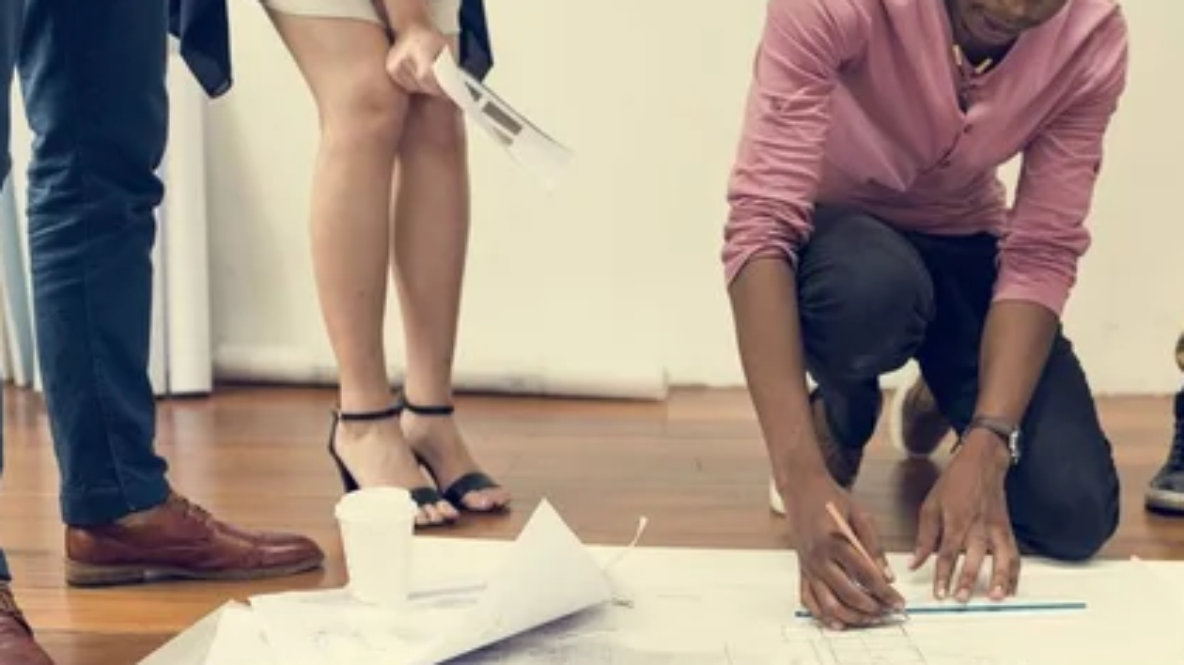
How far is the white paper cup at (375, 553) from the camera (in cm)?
132.1
